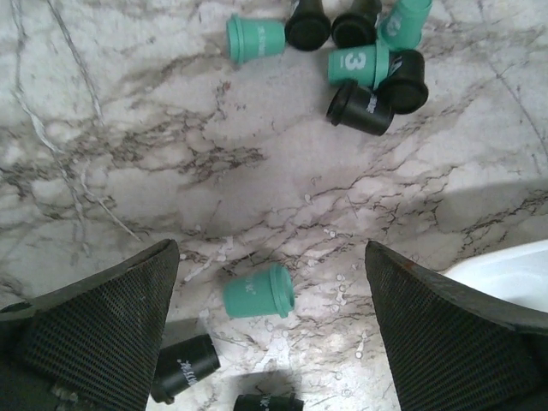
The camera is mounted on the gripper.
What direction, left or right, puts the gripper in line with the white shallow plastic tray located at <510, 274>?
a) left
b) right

b)

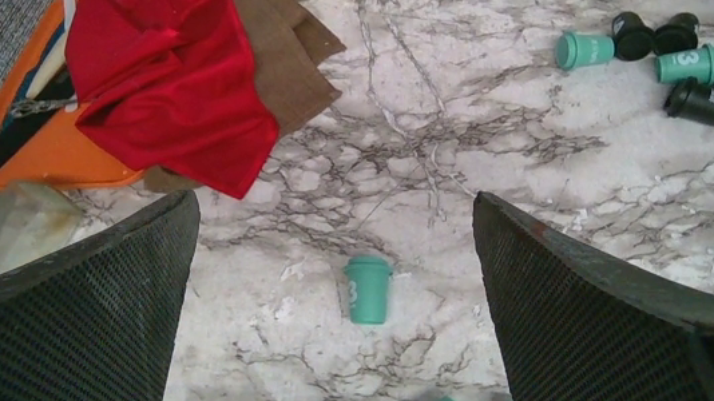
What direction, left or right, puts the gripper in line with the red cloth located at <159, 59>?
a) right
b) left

b)

